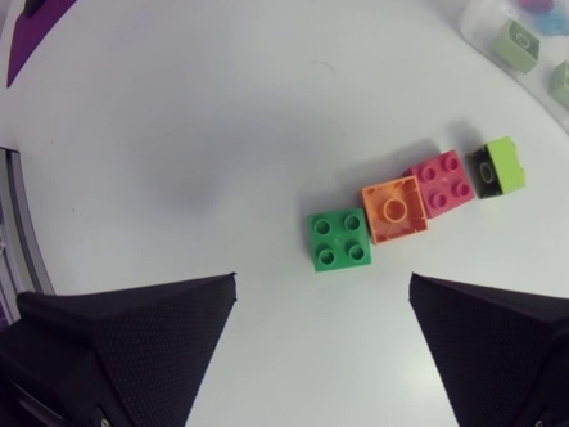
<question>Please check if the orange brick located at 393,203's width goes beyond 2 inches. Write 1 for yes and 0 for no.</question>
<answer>0</answer>
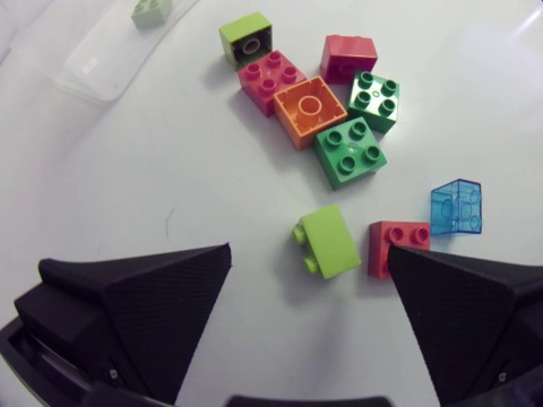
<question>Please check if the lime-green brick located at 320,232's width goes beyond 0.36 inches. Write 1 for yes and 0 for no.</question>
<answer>1</answer>
